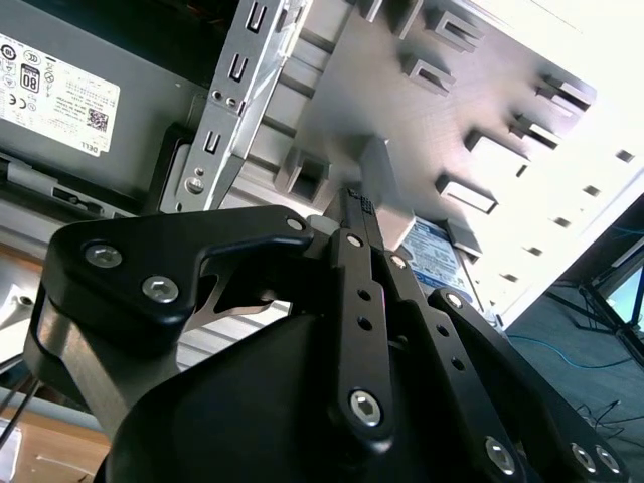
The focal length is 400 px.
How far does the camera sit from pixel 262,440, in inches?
2.4 inches, roughly.
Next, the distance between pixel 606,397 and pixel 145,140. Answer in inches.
Best guess: 88.3 inches.
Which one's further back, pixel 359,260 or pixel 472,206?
Pixel 472,206.
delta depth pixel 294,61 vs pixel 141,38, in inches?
About 5.0 inches.
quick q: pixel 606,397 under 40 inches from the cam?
No.
